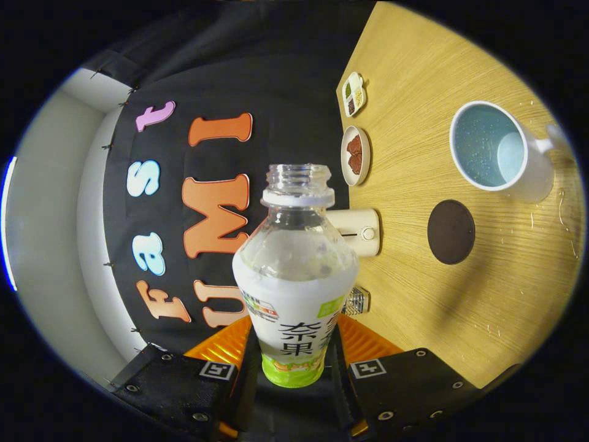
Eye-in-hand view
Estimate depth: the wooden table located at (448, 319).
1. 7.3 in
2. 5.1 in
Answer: 1. 7.3 in
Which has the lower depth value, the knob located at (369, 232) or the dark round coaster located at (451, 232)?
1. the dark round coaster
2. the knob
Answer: 1. the dark round coaster
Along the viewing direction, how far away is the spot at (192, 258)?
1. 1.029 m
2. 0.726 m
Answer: 2. 0.726 m
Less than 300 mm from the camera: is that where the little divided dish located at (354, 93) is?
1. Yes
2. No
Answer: 2. No
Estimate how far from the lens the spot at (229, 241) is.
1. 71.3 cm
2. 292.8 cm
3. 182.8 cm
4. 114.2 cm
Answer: 1. 71.3 cm
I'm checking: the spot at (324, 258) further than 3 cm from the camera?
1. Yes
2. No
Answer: 1. Yes
